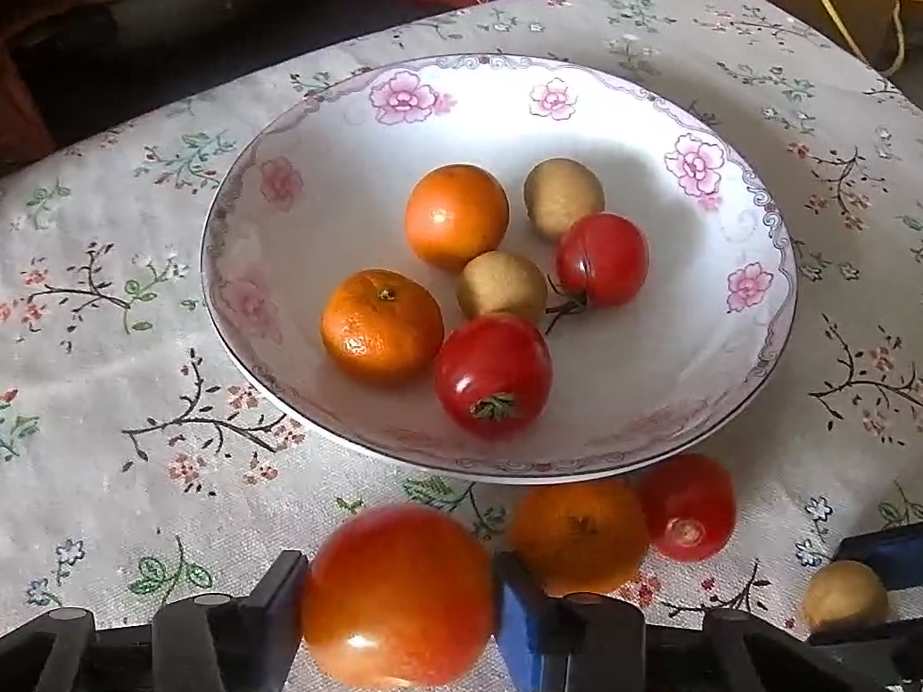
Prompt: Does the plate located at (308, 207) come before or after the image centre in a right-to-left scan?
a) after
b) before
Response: a

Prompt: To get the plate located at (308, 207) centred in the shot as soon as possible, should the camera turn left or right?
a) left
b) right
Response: a

